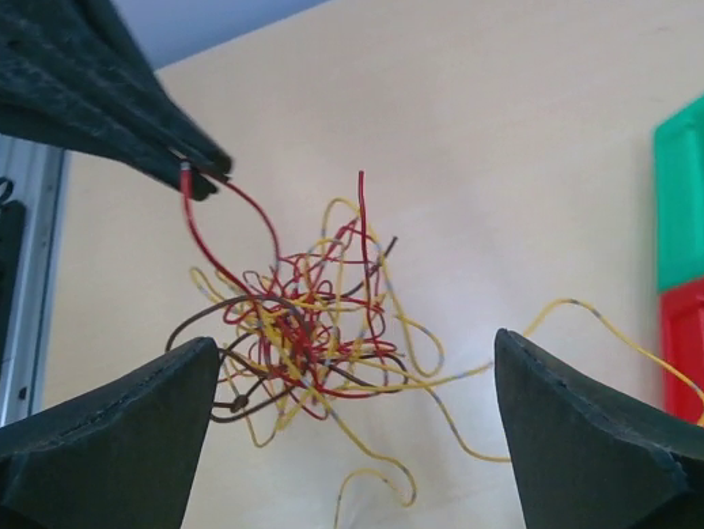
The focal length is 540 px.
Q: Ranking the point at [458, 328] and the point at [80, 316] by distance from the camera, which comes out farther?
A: The point at [80, 316] is the more distant one.
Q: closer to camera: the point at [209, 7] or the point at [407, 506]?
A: Should be the point at [407, 506].
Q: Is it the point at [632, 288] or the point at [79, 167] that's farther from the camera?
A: The point at [79, 167].
